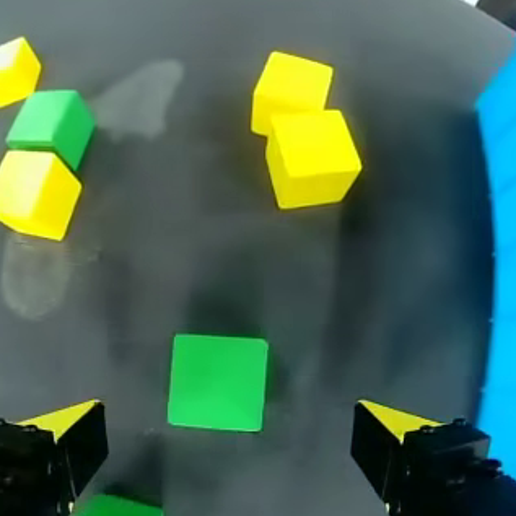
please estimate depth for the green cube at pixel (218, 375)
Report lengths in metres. I'd say 0.101 metres.
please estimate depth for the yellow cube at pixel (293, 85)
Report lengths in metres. I'd say 0.125 metres.
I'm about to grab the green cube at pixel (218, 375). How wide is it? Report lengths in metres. That'd be about 0.028 metres.
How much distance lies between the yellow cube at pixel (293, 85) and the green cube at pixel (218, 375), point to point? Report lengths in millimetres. Looks like 117 millimetres.
